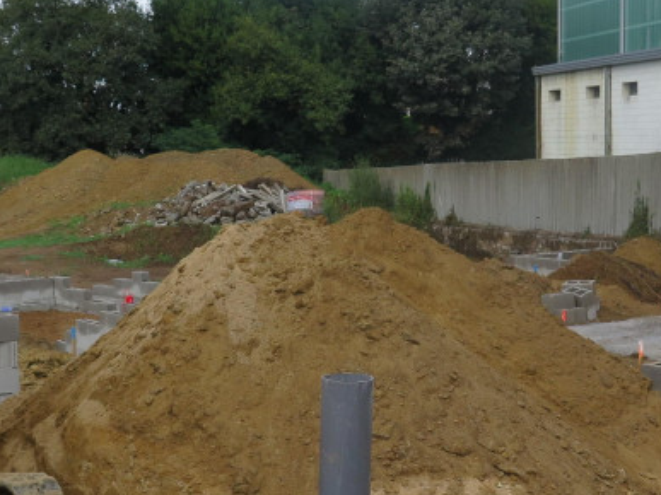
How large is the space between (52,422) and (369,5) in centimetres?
4179

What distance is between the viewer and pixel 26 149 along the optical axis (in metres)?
42.0

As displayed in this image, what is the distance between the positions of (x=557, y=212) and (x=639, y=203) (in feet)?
9.14

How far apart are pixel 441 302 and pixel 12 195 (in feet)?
90.7

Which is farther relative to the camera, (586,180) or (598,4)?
(598,4)

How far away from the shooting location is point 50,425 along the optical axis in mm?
6953

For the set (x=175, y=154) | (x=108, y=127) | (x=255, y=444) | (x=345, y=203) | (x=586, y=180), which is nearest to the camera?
(x=255, y=444)

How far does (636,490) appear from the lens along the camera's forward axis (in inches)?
266

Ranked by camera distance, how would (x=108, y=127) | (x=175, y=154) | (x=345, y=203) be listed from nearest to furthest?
(x=345, y=203)
(x=175, y=154)
(x=108, y=127)

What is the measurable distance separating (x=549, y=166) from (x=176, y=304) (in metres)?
18.4

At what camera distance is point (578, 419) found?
7.57 metres

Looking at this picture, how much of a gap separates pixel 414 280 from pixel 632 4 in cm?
2364

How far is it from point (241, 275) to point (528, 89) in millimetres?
42288

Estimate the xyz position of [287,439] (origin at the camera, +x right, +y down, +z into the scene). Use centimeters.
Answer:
(-23, 104, 617)

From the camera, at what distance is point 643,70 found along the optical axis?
1145 inches

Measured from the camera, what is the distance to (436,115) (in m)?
47.3

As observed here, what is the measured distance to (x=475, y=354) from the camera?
7437mm

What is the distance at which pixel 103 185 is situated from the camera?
108 ft

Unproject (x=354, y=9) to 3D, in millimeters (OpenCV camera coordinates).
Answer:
(1019, -10008, 48111)

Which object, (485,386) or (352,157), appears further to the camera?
(352,157)

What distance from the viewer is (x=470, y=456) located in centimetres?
617

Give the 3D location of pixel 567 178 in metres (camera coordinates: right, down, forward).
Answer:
(5.02, -1.46, 24.00)
